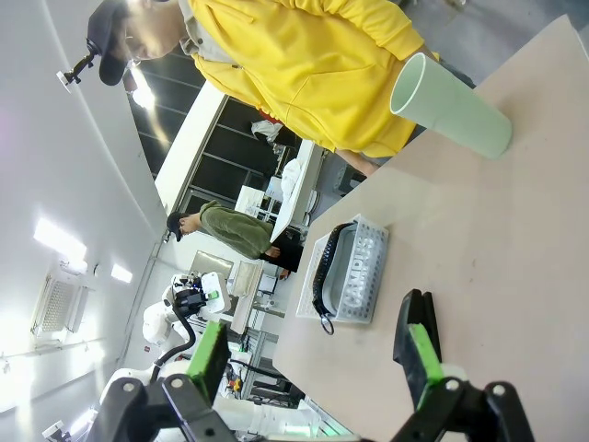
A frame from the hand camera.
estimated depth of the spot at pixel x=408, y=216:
0.6 m
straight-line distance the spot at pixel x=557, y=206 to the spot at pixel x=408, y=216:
0.3 m
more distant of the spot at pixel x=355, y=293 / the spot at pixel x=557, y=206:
the spot at pixel x=355, y=293
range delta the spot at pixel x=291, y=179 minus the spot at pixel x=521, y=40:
1.0 m
